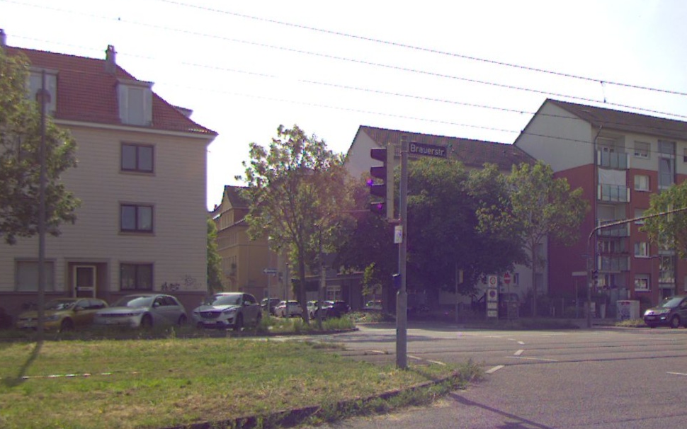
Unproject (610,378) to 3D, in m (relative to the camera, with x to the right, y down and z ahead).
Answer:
(4.01, 2.35, 9.92)

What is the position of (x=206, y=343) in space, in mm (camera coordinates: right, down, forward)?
(-2999, 2772, 15791)

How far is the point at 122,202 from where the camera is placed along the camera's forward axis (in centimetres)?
4208

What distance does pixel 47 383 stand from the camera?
965cm

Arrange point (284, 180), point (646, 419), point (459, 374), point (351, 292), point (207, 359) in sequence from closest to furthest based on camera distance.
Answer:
point (646, 419), point (459, 374), point (207, 359), point (284, 180), point (351, 292)

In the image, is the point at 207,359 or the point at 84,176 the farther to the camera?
the point at 84,176

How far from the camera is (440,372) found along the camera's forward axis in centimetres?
968

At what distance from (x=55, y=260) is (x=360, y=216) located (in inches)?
664

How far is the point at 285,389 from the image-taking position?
8.21 metres

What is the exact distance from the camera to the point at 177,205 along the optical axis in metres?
39.1

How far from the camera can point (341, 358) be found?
12.2 metres

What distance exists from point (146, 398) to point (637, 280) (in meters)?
54.0

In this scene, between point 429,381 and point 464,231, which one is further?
point 464,231

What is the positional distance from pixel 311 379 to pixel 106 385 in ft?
8.40

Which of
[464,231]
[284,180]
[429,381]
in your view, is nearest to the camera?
[429,381]

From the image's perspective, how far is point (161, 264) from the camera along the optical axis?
38422 millimetres

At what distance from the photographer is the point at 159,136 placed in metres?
39.1

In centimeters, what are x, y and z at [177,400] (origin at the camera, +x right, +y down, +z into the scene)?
(-176, 191, 759)

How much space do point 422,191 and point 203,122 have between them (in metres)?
13.0

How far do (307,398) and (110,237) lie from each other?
32.3 meters

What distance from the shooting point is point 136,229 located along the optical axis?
3816 cm

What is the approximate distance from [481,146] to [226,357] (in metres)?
49.1
